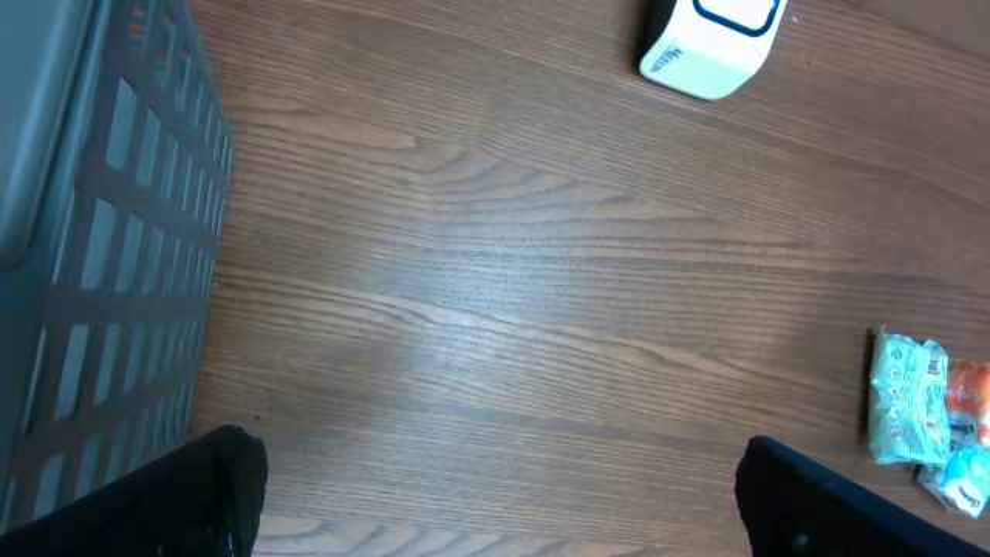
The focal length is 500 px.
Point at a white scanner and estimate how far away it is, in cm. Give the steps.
Position in the image: (709, 36)
Edges: (645, 50), (769, 50)
Span in the image = 769 − 645 = 124 px
Real span ≈ 9.5 cm
Distance from the camera = focal length × real span / span in the image = 500 × 9.5 / 124 = 38.3 cm
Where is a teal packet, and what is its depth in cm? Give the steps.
Position in the image: (908, 376)
Edges: (909, 338), (909, 461)
Span in the image = 461 − 338 = 123 px
Real span ≈ 11.2 cm
Distance from the camera = focal length × real span / span in the image = 500 × 11.2 / 123 = 45.5 cm
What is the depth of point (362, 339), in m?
0.362
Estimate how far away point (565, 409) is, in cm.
39.7
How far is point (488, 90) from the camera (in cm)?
40.0
